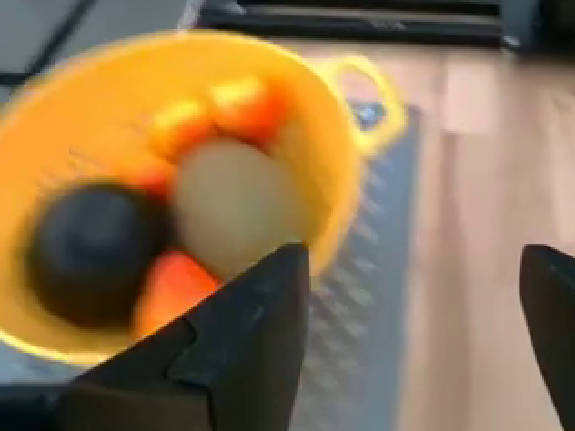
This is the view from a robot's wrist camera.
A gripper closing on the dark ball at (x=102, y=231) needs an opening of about 4 cm.
